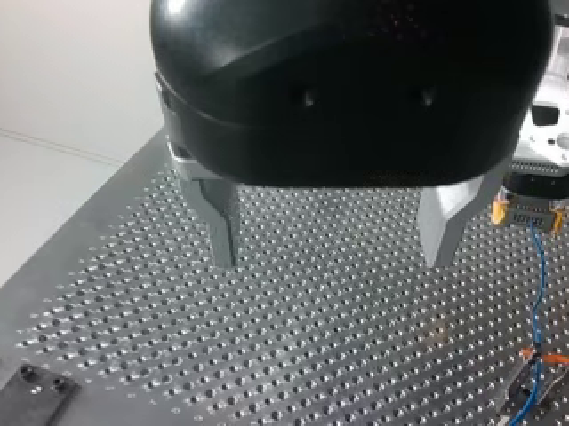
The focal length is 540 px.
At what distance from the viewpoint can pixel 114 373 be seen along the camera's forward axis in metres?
0.47

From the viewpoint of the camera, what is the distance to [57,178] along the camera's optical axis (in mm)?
1771

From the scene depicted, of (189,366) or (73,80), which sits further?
(73,80)

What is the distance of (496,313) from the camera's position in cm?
57.8

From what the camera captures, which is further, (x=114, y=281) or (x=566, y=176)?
(x=114, y=281)

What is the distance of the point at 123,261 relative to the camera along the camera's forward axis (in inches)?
22.52

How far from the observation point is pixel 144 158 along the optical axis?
725mm

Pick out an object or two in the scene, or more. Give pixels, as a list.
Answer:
- clip (546, 361)

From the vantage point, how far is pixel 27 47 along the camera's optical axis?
166.9cm

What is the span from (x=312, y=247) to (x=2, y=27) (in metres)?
1.48

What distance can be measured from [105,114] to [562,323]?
4.927 ft

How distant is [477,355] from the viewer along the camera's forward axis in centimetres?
53.0

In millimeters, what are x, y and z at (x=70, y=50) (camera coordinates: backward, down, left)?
(-1624, -479, 632)

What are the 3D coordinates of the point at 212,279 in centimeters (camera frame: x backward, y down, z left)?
(-56.9, 7.1, 7.6)

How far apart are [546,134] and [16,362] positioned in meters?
0.47

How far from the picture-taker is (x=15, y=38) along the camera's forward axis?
5.453ft

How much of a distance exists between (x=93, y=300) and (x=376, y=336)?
0.916ft

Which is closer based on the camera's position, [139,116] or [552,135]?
[552,135]
